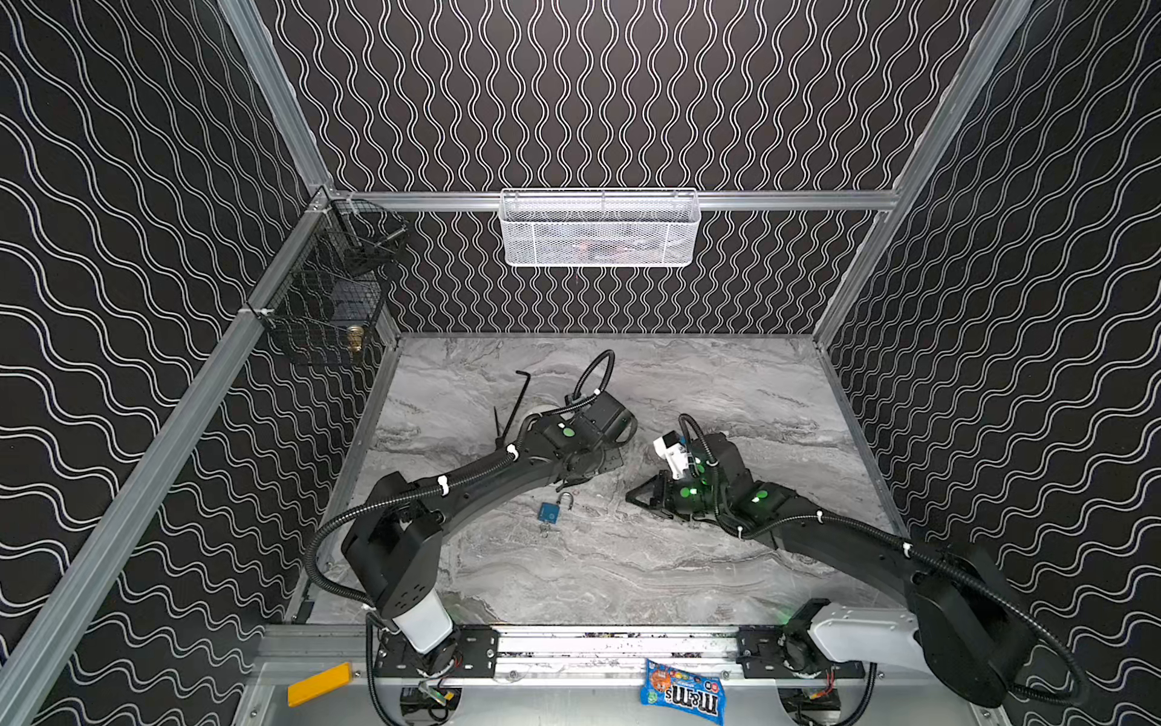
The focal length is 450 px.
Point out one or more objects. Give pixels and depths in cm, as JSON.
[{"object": "blue padlock", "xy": [548, 512], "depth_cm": 91.2}, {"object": "white mesh basket", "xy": [545, 233], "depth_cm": 104.6}, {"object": "black wire basket", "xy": [332, 297], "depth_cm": 92.4}, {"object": "black hex key", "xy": [521, 394], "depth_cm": 109.5}]
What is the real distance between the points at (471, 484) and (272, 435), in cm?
52.2
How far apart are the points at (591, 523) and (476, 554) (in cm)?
22.9
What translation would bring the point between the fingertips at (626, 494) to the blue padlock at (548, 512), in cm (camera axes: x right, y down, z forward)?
-14.8, 6.0, 10.1
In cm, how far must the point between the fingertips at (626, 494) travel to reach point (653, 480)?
7.2
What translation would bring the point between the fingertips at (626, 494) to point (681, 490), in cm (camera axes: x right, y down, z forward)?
8.0, -2.7, -8.7
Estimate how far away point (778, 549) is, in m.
0.60
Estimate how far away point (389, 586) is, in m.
0.44
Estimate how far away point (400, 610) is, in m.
0.47
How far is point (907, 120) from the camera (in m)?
0.84
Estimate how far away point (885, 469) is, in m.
1.00
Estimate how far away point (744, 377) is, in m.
1.15
